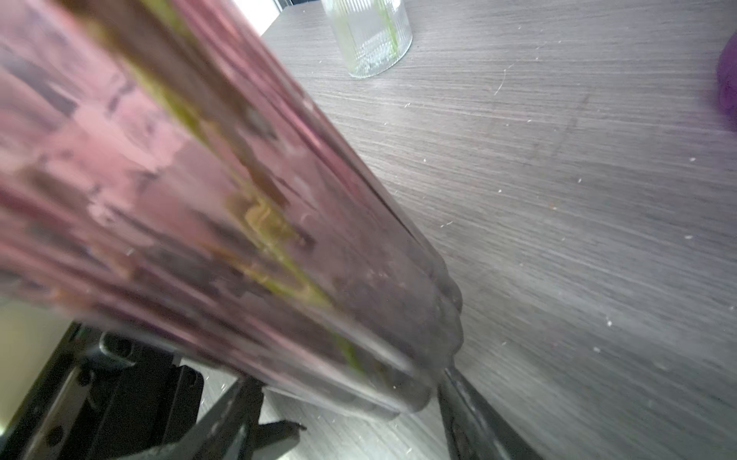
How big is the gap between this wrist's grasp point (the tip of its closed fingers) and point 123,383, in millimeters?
113

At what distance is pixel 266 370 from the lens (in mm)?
76

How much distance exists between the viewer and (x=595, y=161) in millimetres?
167

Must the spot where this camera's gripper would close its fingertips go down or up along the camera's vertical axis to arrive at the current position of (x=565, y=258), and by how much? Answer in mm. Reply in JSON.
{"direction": "up", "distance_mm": 37}

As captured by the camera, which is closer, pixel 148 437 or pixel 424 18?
pixel 148 437

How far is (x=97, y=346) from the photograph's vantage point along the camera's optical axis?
111 mm

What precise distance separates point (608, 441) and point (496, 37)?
307 millimetres

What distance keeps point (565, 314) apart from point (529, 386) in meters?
0.041

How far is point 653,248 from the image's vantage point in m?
0.136

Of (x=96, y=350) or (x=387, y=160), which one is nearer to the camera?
(x=96, y=350)

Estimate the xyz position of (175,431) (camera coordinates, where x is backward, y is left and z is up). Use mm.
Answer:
(-129, 89, -93)

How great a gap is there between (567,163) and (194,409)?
271 millimetres

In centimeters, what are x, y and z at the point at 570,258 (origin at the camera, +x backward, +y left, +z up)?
(-14.9, -12.6, -1.3)

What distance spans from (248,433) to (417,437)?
0.105m

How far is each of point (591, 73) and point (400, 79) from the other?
167 millimetres

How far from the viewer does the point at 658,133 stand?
159mm

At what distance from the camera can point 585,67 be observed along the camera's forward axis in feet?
0.658

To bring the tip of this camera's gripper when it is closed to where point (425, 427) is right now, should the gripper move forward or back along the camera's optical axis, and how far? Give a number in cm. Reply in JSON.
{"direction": "forward", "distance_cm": 4.8}

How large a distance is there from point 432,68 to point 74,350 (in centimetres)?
34.1

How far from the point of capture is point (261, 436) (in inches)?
3.70

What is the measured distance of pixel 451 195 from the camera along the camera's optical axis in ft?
0.655

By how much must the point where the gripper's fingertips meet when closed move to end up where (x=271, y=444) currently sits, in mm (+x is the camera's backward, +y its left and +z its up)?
(-1, 29, -23)

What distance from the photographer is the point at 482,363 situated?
14.4 centimetres

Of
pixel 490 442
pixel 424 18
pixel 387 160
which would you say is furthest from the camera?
pixel 424 18

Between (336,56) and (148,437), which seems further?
(336,56)

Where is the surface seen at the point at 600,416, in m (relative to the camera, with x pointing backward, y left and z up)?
(-0.117, -0.114, -0.078)

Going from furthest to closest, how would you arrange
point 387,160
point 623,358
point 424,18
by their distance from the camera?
1. point 424,18
2. point 387,160
3. point 623,358
